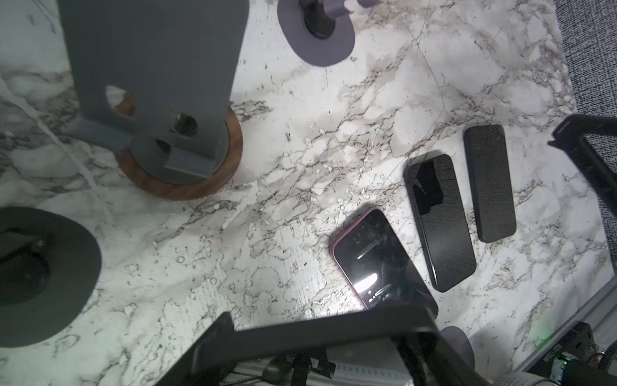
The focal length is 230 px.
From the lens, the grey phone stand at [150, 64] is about 10.4 cm away.
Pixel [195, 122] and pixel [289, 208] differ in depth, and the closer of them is pixel [195, 122].
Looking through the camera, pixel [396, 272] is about 24.2 cm away.
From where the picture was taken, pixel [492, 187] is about 29.8 cm away.
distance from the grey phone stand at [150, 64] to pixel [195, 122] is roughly 3.0 cm
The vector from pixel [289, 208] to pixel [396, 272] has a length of 13.0 cm.
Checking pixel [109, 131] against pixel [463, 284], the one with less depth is pixel [109, 131].
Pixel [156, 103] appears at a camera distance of 11.6 cm.
